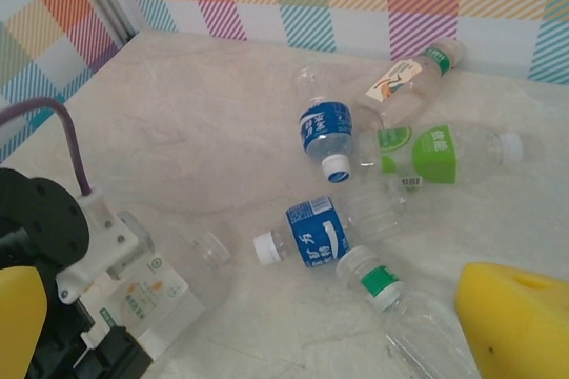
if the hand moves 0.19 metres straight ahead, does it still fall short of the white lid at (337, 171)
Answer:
Yes.
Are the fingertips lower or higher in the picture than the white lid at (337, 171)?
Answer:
Lower.
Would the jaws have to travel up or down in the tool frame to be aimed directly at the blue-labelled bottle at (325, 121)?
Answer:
Down.
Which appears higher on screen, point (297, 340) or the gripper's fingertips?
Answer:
The gripper's fingertips.
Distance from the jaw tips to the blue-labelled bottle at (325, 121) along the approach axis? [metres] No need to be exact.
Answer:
0.37 metres.
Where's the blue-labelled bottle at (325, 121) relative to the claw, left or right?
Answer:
Right.
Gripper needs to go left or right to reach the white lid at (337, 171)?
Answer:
Right.
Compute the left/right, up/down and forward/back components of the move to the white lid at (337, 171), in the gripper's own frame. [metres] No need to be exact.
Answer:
Right 0.10 metres, down 0.17 metres, forward 0.33 metres.
